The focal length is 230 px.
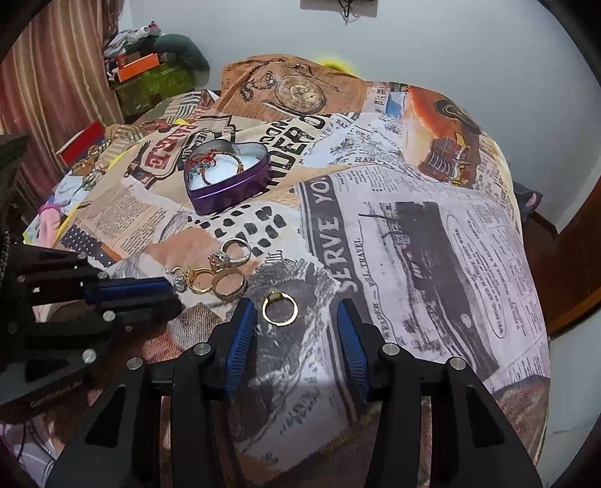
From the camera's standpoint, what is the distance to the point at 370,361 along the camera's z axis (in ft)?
0.238

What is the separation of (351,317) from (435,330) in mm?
76

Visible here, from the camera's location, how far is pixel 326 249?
0.512ft

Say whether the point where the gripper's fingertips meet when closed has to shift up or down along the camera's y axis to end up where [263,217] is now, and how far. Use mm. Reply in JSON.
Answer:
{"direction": "up", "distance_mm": 59}

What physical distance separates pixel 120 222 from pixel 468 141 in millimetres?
642

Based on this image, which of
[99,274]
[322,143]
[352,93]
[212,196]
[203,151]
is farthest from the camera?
[352,93]

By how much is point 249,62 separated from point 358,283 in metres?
0.622

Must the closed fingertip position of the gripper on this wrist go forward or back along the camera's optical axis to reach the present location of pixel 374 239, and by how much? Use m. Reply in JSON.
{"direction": "forward", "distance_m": 0.035}

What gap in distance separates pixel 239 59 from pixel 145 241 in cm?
152.0

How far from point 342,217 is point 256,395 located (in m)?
0.133

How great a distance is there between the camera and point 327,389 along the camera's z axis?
92mm

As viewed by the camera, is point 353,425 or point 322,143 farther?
point 322,143

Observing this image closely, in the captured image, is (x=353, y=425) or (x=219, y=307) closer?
(x=353, y=425)

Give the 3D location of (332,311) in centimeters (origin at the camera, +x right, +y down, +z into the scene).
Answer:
(2.2, 3.4, 12.3)

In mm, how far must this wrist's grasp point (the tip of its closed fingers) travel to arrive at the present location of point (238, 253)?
54

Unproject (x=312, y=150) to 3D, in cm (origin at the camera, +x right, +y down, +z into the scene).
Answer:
(2.6, -12.7, 28.2)

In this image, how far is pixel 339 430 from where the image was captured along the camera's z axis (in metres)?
0.074

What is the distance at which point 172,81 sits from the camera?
3.603ft

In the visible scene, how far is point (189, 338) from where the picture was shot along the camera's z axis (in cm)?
10.8

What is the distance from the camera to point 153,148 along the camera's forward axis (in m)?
0.281

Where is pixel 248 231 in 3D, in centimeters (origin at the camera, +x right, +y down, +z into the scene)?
(-3.1, -1.2, 16.1)

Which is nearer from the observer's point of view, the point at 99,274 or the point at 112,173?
the point at 99,274

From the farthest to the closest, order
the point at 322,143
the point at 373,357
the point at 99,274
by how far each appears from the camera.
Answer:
the point at 322,143 → the point at 99,274 → the point at 373,357

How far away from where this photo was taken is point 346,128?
0.328 m

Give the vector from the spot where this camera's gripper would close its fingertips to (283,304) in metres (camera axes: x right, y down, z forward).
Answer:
(-0.007, -0.005, -0.003)

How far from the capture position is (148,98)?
102.7 centimetres

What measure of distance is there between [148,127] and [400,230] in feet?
3.446
